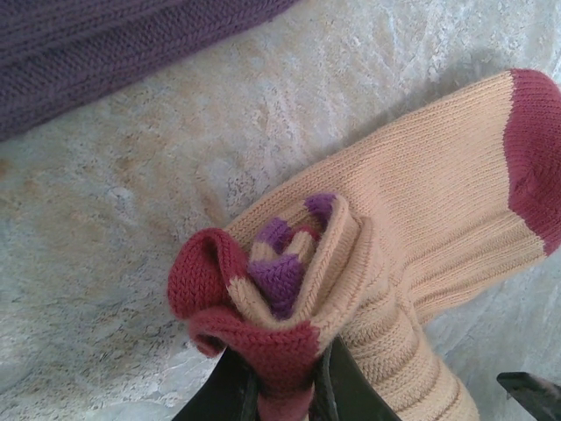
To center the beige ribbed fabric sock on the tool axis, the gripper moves 60 mm right and 17 mm up.
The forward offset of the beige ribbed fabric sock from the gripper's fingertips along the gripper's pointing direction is 45 mm.
